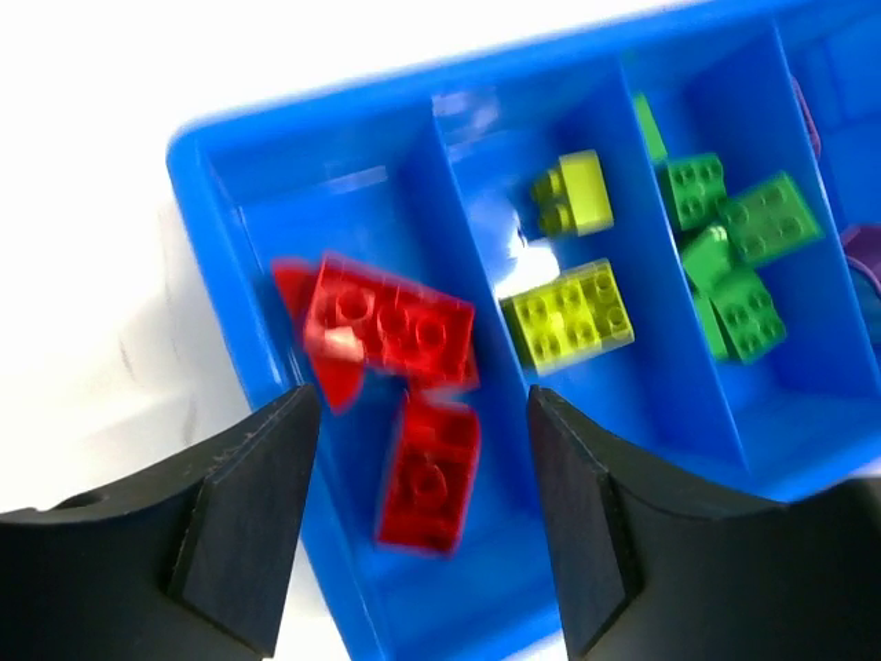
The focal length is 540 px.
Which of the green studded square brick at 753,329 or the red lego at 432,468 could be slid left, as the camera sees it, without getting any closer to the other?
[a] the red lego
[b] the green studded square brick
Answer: a
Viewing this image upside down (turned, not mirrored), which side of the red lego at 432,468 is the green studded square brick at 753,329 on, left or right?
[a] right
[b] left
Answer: b
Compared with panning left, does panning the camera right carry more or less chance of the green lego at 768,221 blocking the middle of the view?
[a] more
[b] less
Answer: a
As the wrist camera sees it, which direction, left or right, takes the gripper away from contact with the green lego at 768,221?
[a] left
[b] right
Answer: a
